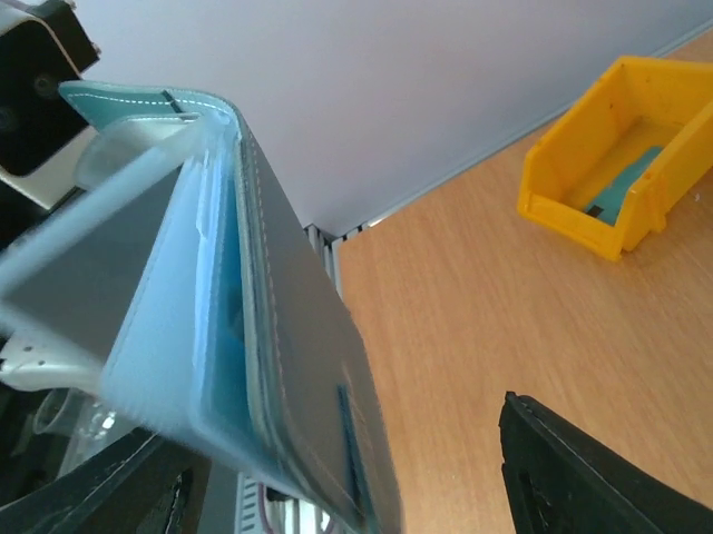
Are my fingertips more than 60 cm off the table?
No.
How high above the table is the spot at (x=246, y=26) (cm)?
The spot at (x=246, y=26) is 29.4 cm above the table.
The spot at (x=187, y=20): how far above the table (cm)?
The spot at (x=187, y=20) is 33.8 cm above the table.
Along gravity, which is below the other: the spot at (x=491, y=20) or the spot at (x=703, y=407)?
Of the spot at (x=491, y=20) and the spot at (x=703, y=407), the spot at (x=703, y=407) is lower.
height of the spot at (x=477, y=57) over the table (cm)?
The spot at (x=477, y=57) is 9.8 cm above the table.
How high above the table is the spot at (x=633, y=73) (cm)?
The spot at (x=633, y=73) is 6.9 cm above the table.
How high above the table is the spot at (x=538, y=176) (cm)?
The spot at (x=538, y=176) is 5.4 cm above the table.
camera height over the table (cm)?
The lens's height over the table is 39.4 cm.
